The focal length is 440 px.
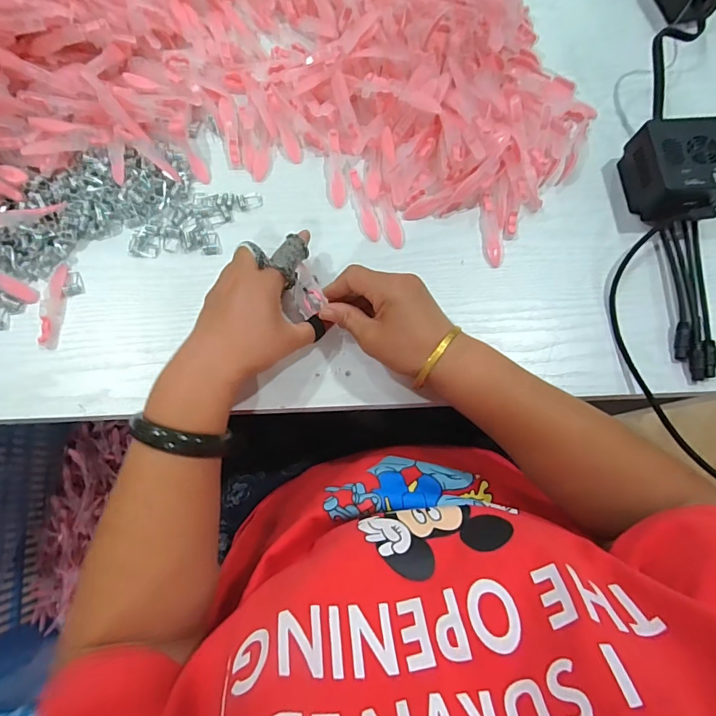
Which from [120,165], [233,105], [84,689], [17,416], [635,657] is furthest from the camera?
[233,105]

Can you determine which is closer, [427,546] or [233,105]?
[427,546]

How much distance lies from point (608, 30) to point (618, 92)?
83 millimetres

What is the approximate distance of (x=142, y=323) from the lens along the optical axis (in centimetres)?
39.4

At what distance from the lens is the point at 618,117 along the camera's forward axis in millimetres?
458

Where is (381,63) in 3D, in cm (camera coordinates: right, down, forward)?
(2.3, -29.1, 43.4)

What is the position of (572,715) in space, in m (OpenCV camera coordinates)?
(0.091, 0.153, 0.189)

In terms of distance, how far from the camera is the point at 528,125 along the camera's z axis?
43.3 cm

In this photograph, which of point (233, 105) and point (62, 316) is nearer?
point (62, 316)

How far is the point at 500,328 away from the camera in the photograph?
39.7 cm

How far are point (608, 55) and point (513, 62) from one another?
0.12 m

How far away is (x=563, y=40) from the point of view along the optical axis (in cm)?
49.9

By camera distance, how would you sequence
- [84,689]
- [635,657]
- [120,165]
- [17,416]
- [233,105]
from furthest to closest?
[233,105] → [120,165] → [17,416] → [84,689] → [635,657]

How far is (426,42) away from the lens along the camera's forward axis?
1.385 ft

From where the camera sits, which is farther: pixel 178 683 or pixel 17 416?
pixel 17 416

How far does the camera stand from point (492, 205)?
16.55 inches

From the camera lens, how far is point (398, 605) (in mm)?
250

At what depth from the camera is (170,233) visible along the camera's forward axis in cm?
41.3

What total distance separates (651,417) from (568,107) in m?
0.93

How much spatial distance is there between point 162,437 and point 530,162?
0.40 m

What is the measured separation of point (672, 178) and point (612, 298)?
0.362 ft

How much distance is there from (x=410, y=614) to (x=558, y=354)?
0.828ft

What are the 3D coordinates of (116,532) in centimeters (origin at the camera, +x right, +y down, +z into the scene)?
(-15.5, 11.2, 27.9)
